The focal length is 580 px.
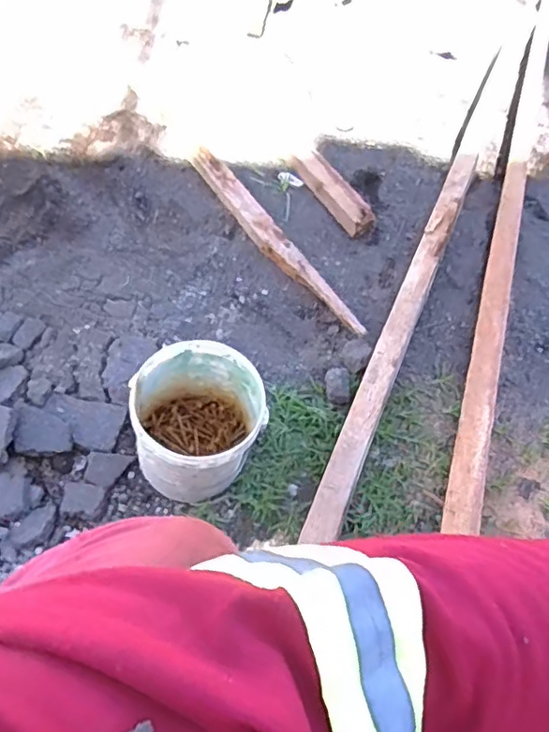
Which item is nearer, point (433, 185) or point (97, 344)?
point (97, 344)

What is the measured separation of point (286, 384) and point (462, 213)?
0.52m

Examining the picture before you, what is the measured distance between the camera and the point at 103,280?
1033 mm

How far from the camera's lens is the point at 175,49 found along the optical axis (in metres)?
1.45

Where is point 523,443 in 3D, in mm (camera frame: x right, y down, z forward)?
(403, 125, 935)

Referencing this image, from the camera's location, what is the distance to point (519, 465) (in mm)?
918

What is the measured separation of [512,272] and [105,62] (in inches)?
41.00

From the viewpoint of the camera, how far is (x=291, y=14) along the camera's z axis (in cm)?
158.8

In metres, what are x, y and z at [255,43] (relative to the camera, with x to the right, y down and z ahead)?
(-0.049, -0.828, 1.483)

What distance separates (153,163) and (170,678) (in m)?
1.19

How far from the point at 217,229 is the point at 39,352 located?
16.01 inches

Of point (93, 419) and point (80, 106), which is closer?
point (93, 419)

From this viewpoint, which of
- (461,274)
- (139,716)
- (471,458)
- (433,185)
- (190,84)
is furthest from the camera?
(190,84)

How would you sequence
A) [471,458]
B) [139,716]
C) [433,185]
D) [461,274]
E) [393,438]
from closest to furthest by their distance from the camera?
[139,716] < [471,458] < [393,438] < [461,274] < [433,185]

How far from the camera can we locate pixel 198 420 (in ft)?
2.94

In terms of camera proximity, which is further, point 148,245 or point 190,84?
point 190,84

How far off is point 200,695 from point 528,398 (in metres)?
0.95

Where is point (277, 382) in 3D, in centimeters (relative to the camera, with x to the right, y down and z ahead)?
(0.6, 2.8, 97.2)

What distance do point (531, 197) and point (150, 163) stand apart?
0.80 m

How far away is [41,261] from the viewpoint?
41.46 inches

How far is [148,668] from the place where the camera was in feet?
0.44

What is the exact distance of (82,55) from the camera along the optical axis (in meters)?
1.37

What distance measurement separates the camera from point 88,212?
1118 millimetres
